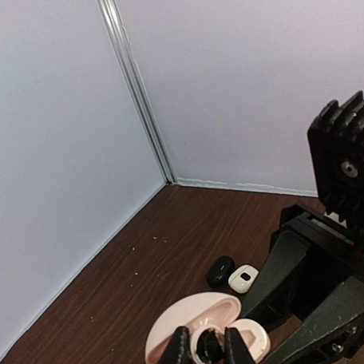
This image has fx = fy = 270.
Laterally, the small rounded black earbud located at (220, 271) lies away from the gripper tips by 1.0 in right.
